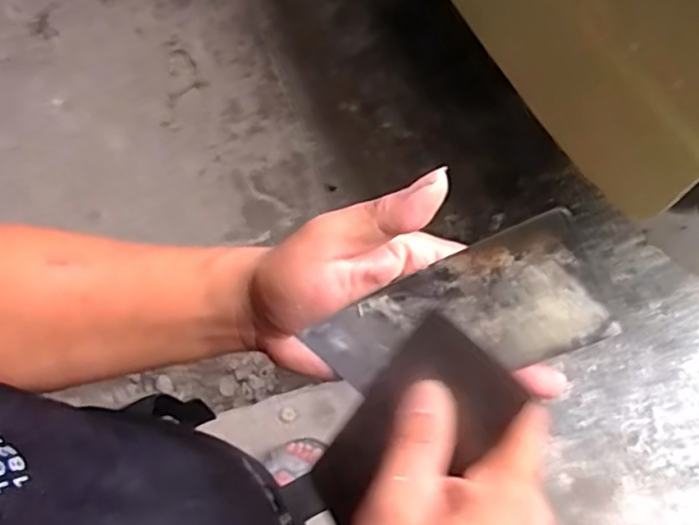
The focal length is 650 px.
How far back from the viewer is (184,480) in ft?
1.133

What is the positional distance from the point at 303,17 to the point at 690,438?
133.3cm

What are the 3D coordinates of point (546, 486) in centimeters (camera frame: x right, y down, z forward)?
(38.4, 43.5, 125.9)

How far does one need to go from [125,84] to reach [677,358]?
143.8 centimetres

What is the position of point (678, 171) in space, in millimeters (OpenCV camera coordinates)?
(425, -117, 835)

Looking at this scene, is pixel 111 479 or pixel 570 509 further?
pixel 570 509

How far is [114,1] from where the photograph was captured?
5.648 feet

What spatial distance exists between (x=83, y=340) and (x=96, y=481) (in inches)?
2.96

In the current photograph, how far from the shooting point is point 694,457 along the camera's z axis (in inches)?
52.11

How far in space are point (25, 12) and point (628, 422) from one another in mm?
1805

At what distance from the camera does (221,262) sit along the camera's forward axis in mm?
322

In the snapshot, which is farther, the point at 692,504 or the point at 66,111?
the point at 66,111

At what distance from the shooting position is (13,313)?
1.082 feet

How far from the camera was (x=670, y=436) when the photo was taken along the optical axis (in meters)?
1.336

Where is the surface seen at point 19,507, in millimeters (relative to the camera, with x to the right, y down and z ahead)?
(-125, 93, 246)

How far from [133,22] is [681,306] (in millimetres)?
1538

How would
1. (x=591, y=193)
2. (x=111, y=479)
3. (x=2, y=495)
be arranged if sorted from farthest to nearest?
(x=591, y=193) → (x=111, y=479) → (x=2, y=495)

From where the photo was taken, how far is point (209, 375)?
5.226 feet

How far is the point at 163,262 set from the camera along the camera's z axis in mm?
332

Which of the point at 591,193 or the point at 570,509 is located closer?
the point at 570,509

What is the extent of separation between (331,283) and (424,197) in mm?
57

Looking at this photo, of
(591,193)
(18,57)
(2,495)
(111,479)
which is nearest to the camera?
(2,495)

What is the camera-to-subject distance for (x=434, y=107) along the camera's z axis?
60.57 inches
